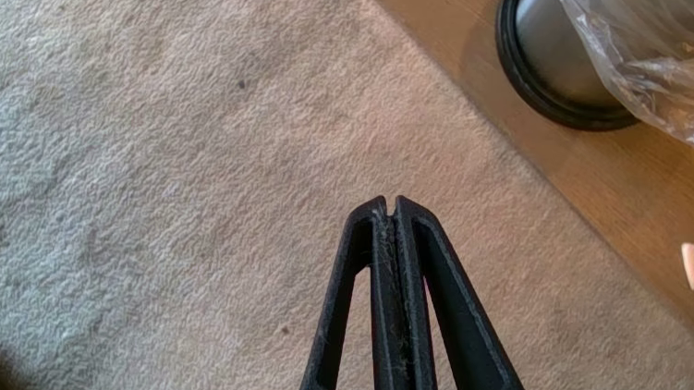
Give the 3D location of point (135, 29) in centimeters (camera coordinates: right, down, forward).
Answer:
(-24.8, -19.2, 71.9)

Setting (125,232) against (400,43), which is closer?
(125,232)

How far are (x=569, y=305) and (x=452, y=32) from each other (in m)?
0.347

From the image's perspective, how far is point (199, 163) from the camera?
68.9 centimetres

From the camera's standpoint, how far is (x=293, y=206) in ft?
2.241

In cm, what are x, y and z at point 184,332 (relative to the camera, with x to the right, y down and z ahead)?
(-17.9, 15.1, 64.8)

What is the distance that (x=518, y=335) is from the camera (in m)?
0.663

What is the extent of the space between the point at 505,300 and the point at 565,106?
23.4 centimetres

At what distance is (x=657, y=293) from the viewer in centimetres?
68.2

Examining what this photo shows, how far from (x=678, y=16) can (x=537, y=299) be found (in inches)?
13.03

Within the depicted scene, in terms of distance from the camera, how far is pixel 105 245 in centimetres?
66.4

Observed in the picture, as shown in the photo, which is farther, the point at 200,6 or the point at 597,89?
the point at 200,6

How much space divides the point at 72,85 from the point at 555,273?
59.3 centimetres

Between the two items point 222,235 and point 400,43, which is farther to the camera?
point 400,43

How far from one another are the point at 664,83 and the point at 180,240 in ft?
1.625

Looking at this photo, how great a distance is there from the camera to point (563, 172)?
2.325ft

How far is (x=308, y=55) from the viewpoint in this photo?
72.2 centimetres

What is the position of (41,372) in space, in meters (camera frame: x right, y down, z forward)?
(-0.334, 0.194, 0.634)

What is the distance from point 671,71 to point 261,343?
0.467 metres

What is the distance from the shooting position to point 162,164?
687 mm

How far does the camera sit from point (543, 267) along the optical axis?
2.235ft
